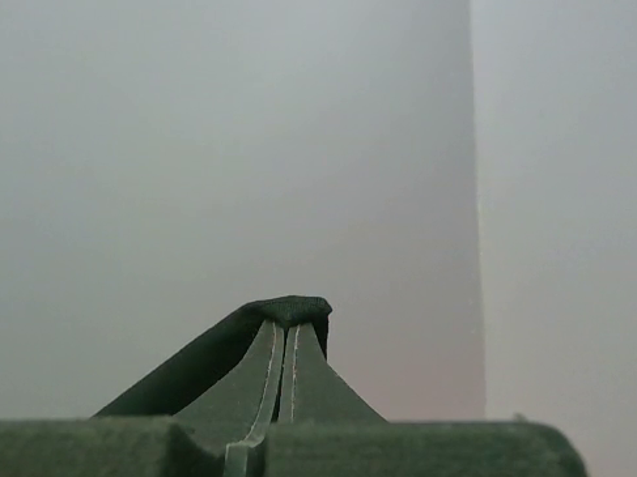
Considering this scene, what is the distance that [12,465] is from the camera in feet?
0.104

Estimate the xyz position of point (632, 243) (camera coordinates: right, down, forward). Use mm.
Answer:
(239, 4, 391)

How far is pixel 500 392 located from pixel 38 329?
22.09 inches

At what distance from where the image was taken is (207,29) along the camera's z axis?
1.565 ft

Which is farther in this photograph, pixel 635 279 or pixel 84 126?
pixel 84 126

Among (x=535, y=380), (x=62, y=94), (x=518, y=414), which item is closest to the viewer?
(x=62, y=94)

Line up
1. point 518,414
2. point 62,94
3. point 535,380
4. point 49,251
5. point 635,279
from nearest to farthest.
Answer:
point 635,279, point 62,94, point 49,251, point 535,380, point 518,414

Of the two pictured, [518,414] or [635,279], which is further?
[518,414]

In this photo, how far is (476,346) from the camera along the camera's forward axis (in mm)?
677

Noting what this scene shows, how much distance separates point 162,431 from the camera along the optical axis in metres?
0.037

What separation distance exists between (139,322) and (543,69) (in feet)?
1.552

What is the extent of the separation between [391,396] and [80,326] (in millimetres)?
394

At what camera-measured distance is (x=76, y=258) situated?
526mm

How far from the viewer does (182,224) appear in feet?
1.763

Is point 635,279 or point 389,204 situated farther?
point 389,204

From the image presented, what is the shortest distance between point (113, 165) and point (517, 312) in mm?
459

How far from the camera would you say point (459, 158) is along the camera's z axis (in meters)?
0.581

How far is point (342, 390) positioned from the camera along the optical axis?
9.1 cm

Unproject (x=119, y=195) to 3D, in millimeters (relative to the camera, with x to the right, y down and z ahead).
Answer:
(-199, -43, 513)

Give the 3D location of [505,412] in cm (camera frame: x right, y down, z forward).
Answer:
(24.2, 22.5, 65.6)

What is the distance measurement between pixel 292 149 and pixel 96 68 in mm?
198

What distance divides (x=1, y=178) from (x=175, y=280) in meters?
0.193

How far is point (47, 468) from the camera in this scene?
31 mm
